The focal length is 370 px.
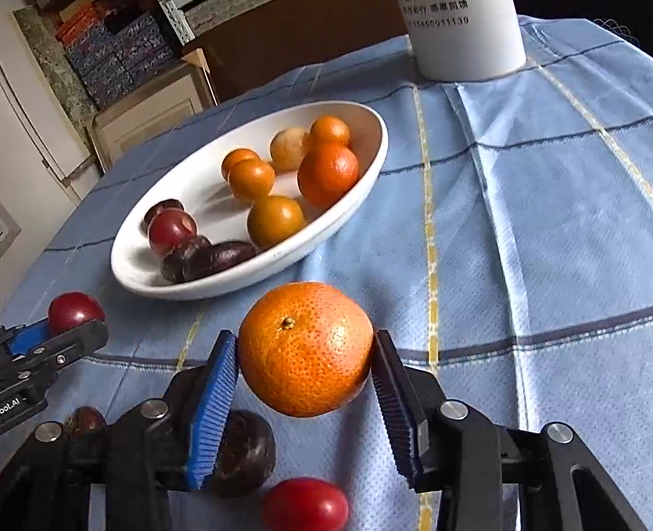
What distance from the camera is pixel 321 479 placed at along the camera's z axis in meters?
0.13

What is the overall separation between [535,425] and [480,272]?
89 millimetres

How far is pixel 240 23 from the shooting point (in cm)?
102.7

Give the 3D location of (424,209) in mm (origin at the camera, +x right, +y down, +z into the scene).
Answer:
(66, -37, 238)

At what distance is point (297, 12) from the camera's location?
3.228 ft

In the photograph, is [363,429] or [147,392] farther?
[147,392]

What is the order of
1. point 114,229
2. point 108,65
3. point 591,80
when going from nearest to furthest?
point 591,80
point 114,229
point 108,65

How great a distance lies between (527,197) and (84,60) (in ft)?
5.78

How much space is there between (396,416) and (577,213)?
0.18m

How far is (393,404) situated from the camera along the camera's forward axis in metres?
0.09

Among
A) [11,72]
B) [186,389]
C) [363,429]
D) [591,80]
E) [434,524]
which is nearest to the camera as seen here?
[186,389]

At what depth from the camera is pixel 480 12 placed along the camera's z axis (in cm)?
29.0

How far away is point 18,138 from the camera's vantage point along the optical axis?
1.01 metres

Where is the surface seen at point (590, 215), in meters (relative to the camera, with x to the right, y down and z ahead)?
(0.157, -0.027, 0.176)

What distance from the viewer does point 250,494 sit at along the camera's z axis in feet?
0.47

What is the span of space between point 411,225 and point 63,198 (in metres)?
1.54

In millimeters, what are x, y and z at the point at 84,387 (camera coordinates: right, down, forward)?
(-188, 100, 234)

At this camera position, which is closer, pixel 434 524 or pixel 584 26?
pixel 434 524

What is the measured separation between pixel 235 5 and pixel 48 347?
1283 mm

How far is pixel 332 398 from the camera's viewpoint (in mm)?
102

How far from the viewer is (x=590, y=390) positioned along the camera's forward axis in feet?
0.39

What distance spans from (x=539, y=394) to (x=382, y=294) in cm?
10.0

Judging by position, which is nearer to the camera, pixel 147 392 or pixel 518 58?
pixel 147 392
